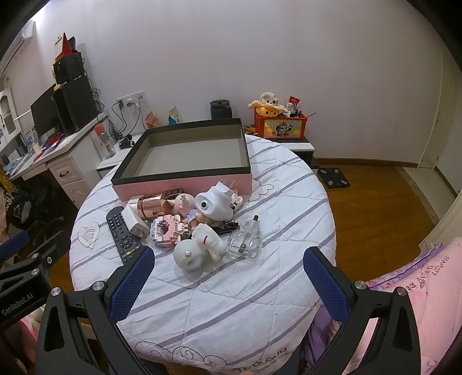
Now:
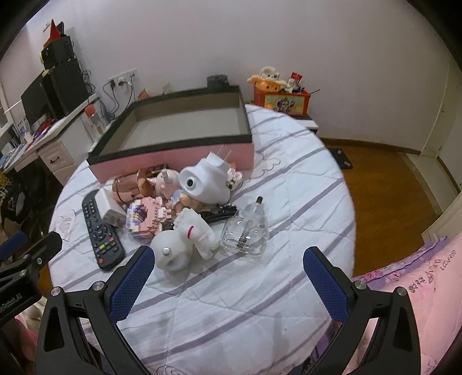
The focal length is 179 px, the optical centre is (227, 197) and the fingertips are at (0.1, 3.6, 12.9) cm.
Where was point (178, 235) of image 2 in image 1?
[196, 242]
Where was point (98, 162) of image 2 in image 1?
[122, 183]
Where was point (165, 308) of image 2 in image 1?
[183, 298]
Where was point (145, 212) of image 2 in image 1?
[166, 226]
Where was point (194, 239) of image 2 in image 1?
[208, 245]
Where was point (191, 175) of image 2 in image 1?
[204, 198]
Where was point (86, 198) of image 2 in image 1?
[110, 213]
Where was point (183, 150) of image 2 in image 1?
[195, 178]
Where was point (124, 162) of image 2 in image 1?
[145, 185]
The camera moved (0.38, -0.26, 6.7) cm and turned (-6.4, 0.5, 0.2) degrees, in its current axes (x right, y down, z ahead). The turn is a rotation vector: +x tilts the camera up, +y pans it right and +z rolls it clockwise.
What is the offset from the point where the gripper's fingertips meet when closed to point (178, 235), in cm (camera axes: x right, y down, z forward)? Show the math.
Match in image 1: (196, 242)
Lens distortion: small
With the camera's turn undone = (196, 242) rotated by (6.4, -0.5, -0.2) degrees = (195, 221)
Parallax in x = 195 - 178 = 17 px
Pixels from centre = 195 - 227 = -32 px
Depth = (focal length * move right - pixels from centre * move ahead) / parallax = (179 * 0.38 - (-32) * 6.7) / 17 = (68.02 - (-214.4)) / 17 = 282.42 / 17 = 16.6 cm
Right of the camera: about -4.7 cm
Down from the camera: about 3.7 cm
From the fingertips = (right, down, depth) - fingertips = (-4.7, 3.7, 16.6) - (0.1, 3.6, 12.9) = (-4.8, 0.1, 3.7) cm
Between the fingers? no
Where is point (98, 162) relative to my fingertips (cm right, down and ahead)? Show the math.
Match in image 1: (122, 183)
Lens distortion: too large to triangulate
Depth by eye: about 23.9 cm
Right of the camera: about -21.7 cm
Down from the camera: about -6.0 cm
From the fingertips = (right, down, depth) - fingertips = (-21.7, -6.0, 23.9) - (0.1, 3.6, 12.9) = (-21.8, -9.6, 11.0) cm
Between the fingers? no
